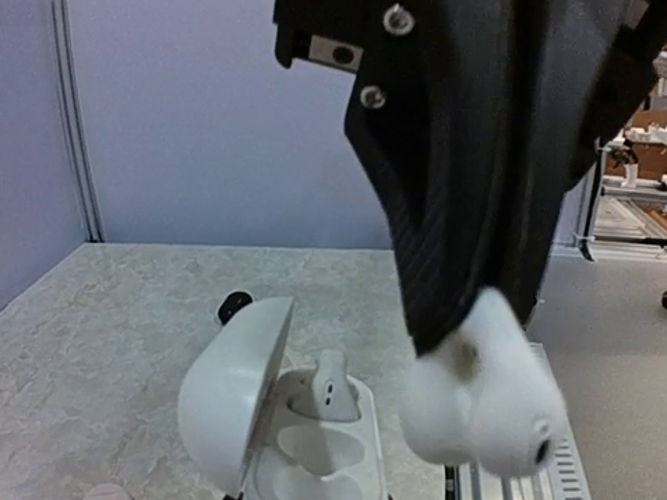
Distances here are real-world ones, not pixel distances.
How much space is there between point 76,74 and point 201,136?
1.043 feet

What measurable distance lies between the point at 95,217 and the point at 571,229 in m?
1.00

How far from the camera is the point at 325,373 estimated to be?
89mm

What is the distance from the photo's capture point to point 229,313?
64.1 cm

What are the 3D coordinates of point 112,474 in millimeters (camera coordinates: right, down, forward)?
(-217, 221, 398)

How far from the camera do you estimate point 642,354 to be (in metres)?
0.55

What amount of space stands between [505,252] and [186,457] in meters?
0.45

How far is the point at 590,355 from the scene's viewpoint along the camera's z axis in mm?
554

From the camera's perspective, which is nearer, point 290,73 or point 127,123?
point 290,73

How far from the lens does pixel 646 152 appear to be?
113.6cm

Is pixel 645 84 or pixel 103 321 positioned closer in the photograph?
pixel 645 84

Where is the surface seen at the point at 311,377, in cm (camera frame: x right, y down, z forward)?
(-0.4, 2.4, 8.9)

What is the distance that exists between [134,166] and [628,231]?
1079 mm

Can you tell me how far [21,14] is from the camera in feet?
2.24

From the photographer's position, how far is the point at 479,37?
6.6 cm

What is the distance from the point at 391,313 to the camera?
663 millimetres

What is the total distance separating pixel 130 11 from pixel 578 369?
951mm

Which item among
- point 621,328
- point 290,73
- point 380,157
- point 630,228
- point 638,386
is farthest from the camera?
point 630,228

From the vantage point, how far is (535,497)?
14.51 inches

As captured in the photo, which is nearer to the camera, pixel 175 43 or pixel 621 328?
pixel 621 328

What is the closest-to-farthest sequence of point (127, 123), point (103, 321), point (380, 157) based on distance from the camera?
point (380, 157), point (103, 321), point (127, 123)

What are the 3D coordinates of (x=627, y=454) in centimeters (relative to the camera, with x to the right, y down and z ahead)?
(30.9, 20.7, 39.9)

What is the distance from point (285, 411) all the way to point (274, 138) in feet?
2.66
